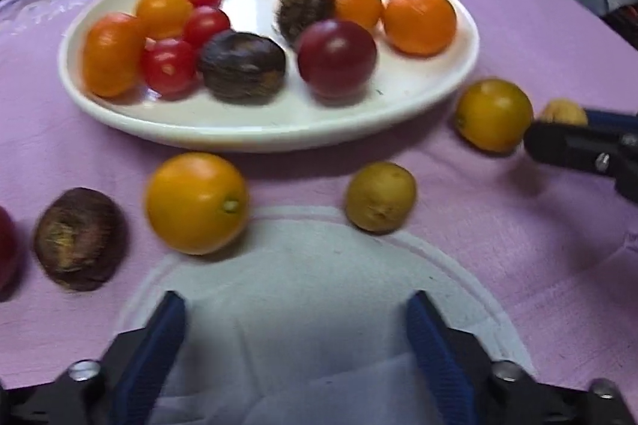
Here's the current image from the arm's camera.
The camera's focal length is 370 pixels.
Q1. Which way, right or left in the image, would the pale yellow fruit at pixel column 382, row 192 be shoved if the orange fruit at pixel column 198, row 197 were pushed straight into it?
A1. Right.

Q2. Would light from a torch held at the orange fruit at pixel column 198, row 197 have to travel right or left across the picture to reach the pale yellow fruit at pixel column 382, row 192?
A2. Right.

